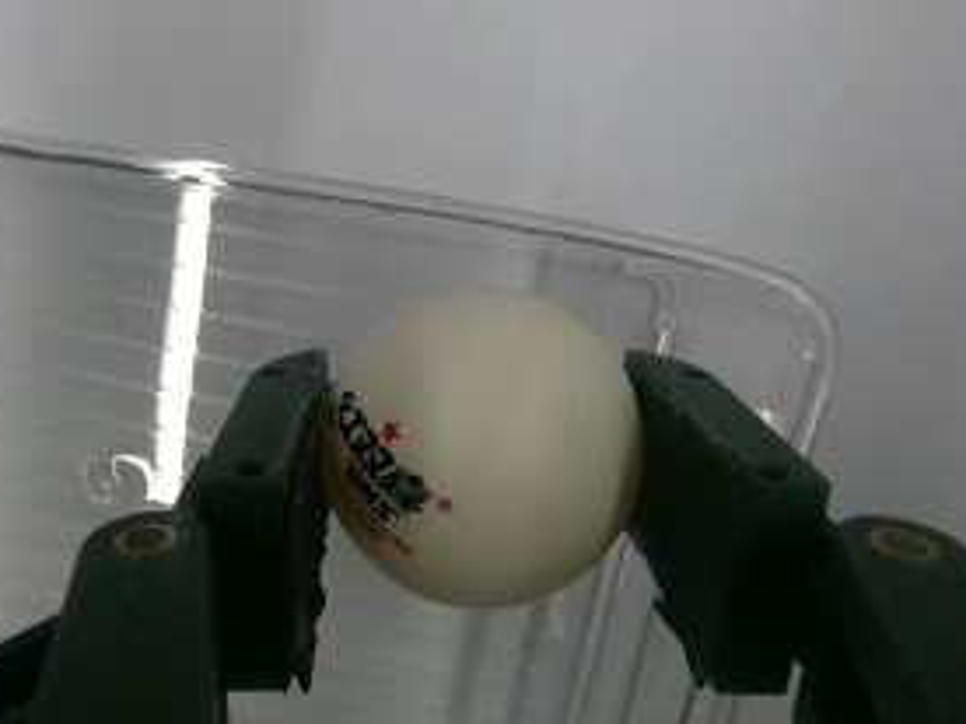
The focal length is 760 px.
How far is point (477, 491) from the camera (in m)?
0.066
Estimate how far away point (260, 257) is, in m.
0.177
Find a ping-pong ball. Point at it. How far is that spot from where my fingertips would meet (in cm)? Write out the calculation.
Where the fingertips would meet: pixel (478, 407), depth ≈ 11.2 cm
Ping-pong ball: pixel (484, 424), depth ≈ 6.8 cm
Forward = object depth - fingertip depth = 6.8 - 11.2 = -4.4 cm
Right of the fingertips ≈ -0.4 cm
Down from the fingertips ≈ -0.1 cm
Straight-line distance = √(forward² + right² + down²) = √((-4.4)² + (-0.4)² + (-0.1)²) = 4.4 cm
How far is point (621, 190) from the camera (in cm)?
16.7
